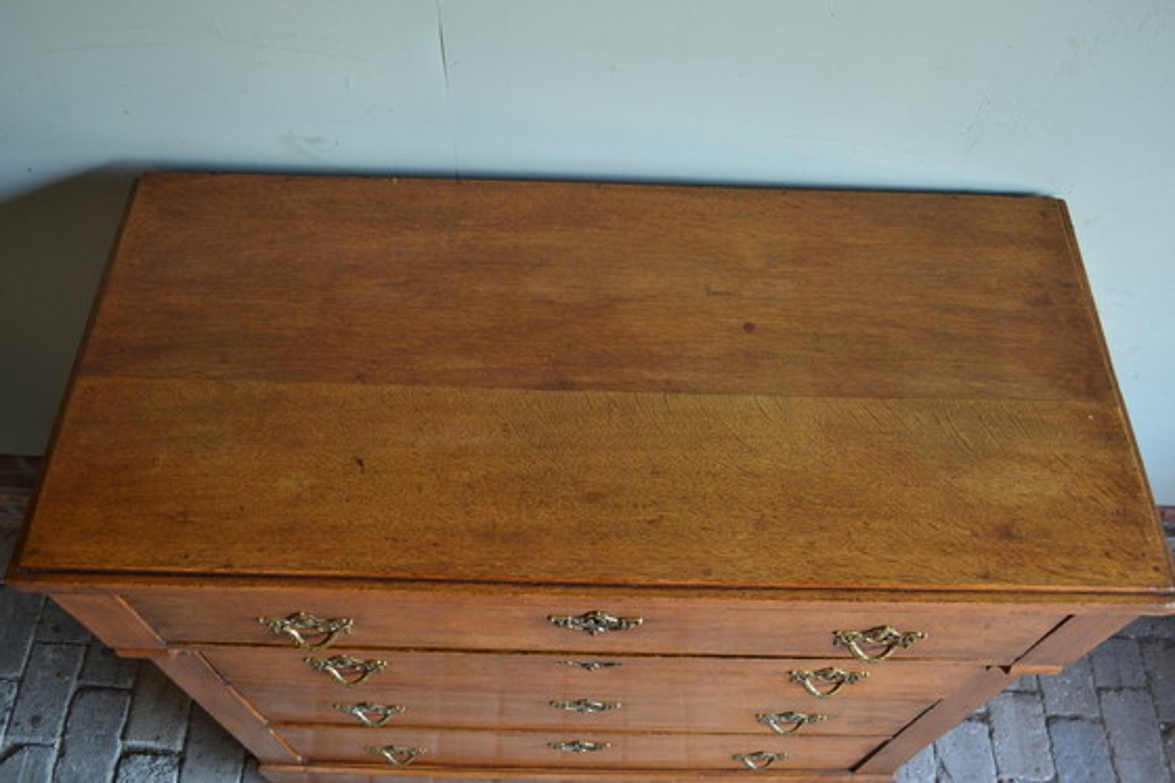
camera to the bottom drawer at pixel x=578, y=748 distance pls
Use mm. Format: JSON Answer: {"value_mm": 1938}
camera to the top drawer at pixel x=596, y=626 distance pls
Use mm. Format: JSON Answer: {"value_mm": 1477}
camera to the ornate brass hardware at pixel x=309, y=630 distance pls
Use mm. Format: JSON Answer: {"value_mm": 1539}
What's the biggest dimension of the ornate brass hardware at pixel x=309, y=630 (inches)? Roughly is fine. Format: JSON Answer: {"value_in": 4}
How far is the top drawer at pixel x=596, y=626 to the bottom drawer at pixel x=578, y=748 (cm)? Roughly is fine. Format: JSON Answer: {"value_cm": 52}
